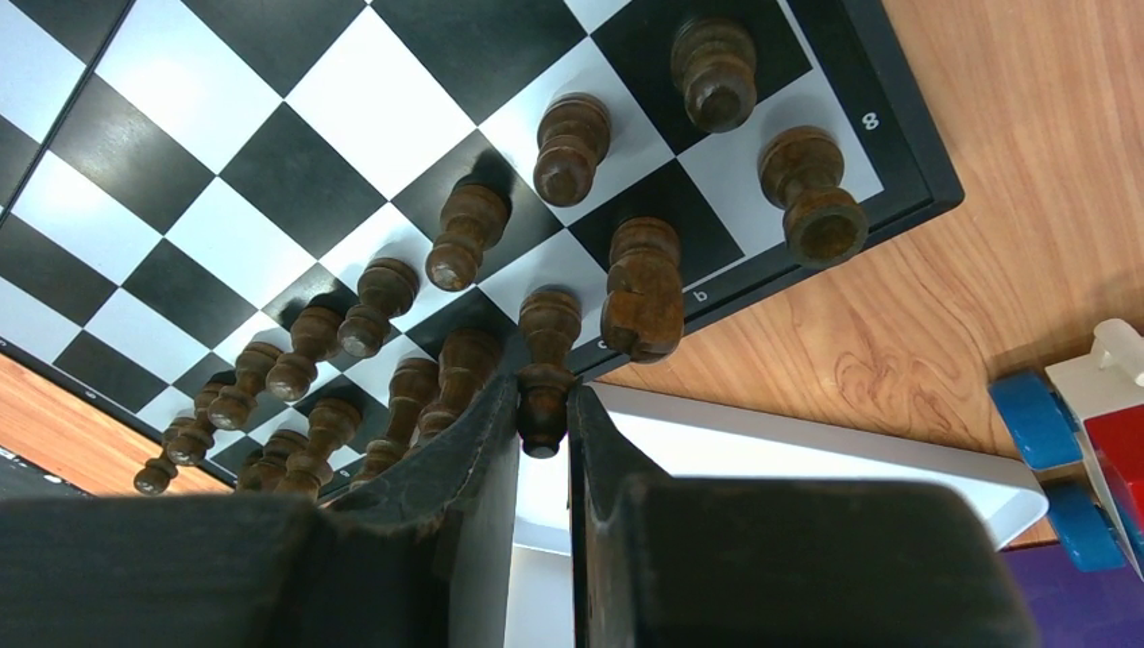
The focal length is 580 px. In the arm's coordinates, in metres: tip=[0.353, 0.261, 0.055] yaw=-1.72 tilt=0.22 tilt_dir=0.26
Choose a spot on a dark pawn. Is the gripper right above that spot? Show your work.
Dark pawn: at (574, 134)
Spot straight below the gripper: (543, 390)
Error right in the image ≈ 0.007 m
Error up in the image ≈ 0.065 m
Image right, in the arm's axes = (cos(yaw), sin(yaw)) = (cos(-1.72), sin(-1.72)) = (-0.149, -0.989)
Image up, in the arm's axes = (-sin(yaw), cos(yaw)) = (0.989, -0.149)
Move = error right * image right + error up * image up = 0.007 * (-0.149, -0.989) + 0.065 * (0.989, -0.149) = (0.063, -0.017) m
Goal = tip + move = (0.353, 0.261) + (0.063, -0.017) = (0.416, 0.244) m
Length of the move = sqrt(0.063^2 + (-0.017)^2) = 0.065 m
Lined up (within 0.02 m)? 0.065 >= 0.02, so no
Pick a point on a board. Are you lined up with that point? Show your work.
Board: at (244, 141)
Spot straight below the gripper: (543, 390)
Error right in the image ≈ -0.073 m
Error up in the image ≈ 0.056 m
Image right, in the arm's axes = (cos(yaw), sin(yaw)) = (cos(-1.72), sin(-1.72)) = (-0.149, -0.989)
Image up, in the arm's axes = (-sin(yaw), cos(yaw)) = (0.989, -0.149)
Move = error right * image right + error up * image up = -0.073 * (-0.149, -0.989) + 0.056 * (0.989, -0.149) = (0.066, 0.064) m
Goal = tip + move = (0.353, 0.261) + (0.066, 0.064) = (0.419, 0.325) m
Length of the move = sqrt(0.066^2 + 0.064^2) = 0.092 m
Lined up (within 0.02 m)? 0.092 >= 0.02, so no
